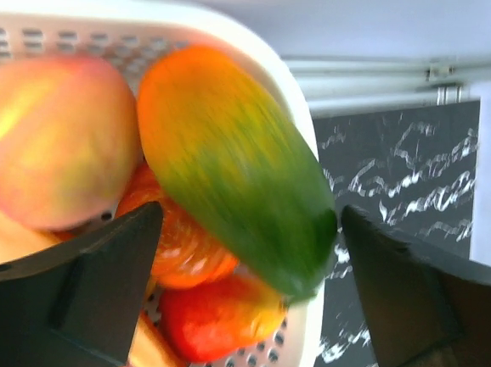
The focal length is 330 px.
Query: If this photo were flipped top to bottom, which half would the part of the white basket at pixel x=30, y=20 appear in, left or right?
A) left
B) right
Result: A) left
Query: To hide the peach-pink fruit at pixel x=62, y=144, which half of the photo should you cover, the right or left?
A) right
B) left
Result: B) left
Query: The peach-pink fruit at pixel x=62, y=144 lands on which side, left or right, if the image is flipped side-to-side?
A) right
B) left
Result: A) right
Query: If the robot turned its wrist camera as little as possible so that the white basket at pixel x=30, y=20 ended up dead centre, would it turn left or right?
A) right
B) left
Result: B) left
